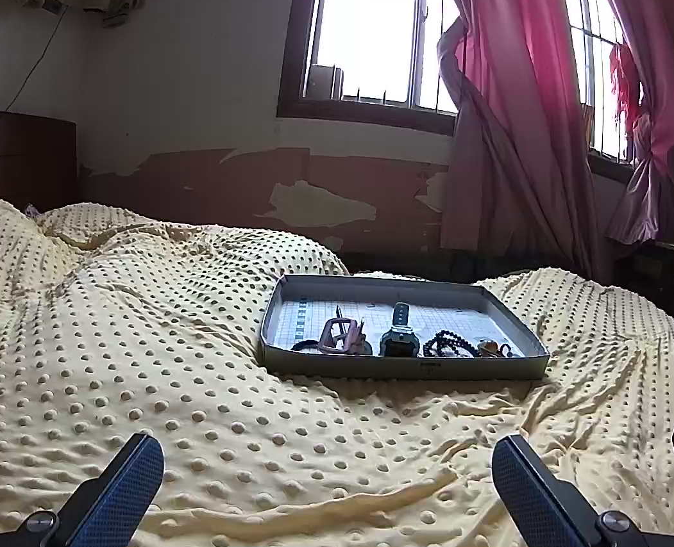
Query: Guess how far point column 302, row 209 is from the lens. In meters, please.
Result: 1.42
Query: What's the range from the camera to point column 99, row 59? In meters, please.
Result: 1.30
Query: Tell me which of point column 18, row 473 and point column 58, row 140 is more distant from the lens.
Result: point column 58, row 140
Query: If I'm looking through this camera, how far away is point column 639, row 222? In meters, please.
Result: 1.21
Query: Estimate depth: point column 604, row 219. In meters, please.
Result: 1.34
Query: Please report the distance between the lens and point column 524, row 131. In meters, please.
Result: 1.24
